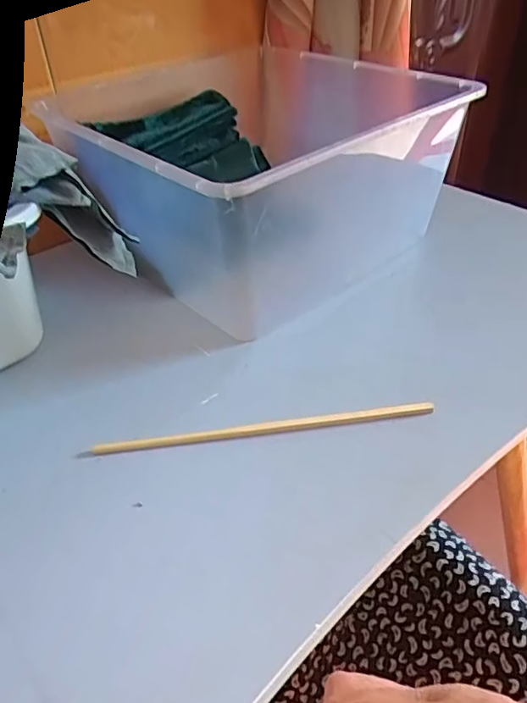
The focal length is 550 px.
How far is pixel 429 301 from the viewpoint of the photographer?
23.33 inches

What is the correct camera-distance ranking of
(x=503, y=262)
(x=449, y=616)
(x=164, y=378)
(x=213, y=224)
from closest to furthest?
(x=213, y=224)
(x=164, y=378)
(x=449, y=616)
(x=503, y=262)

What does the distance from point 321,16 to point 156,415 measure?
512mm

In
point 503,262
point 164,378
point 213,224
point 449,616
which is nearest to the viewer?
point 213,224

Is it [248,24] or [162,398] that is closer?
[162,398]

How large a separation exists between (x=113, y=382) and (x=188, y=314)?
3.83 inches

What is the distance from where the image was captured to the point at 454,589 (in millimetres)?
482

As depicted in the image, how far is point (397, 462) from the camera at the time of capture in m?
0.65

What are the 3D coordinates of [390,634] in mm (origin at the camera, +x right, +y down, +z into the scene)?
(115, 257, 496)

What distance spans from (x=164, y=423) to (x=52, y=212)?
0.17m

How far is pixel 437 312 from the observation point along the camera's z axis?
1.966 feet

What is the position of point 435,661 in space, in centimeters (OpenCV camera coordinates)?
(14.3, 25.8, 45.7)

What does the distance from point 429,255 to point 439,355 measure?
0.12 m

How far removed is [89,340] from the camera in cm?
44.6

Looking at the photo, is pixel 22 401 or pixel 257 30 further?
pixel 257 30

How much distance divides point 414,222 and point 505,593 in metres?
0.34

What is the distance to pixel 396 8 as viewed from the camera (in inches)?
23.39

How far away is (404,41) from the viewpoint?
635 mm

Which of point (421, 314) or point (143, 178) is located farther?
point (421, 314)

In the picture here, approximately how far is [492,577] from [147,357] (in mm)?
358

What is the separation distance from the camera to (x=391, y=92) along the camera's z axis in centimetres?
57.5

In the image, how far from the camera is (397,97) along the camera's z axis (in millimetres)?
582

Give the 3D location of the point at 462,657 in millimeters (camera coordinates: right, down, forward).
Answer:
(162, 249, 446)
